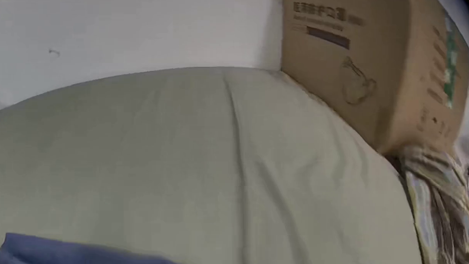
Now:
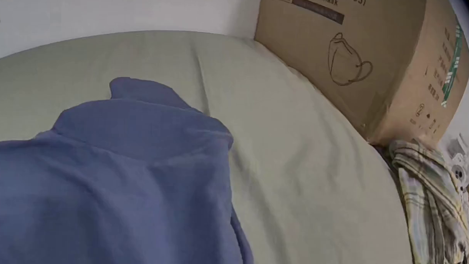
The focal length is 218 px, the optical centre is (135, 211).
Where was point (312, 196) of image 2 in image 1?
[319, 195]
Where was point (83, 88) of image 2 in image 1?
[143, 119]
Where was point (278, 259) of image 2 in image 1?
[290, 235]
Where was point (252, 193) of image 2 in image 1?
[271, 192]
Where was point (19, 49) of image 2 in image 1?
[77, 81]
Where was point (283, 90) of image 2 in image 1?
[302, 116]
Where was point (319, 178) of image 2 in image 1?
[326, 183]
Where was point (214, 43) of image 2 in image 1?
[246, 78]
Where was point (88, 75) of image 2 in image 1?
[145, 108]
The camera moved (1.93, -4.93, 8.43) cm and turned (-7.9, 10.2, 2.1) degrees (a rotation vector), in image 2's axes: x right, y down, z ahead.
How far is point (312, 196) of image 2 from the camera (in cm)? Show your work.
In image 1: (319, 195)
Lens distortion: too large to triangulate
Depth by eye ~ 18.6 cm
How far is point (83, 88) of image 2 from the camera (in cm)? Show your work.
In image 1: (143, 119)
Lens distortion: too large to triangulate
Depth by eye ~ 32.0 cm
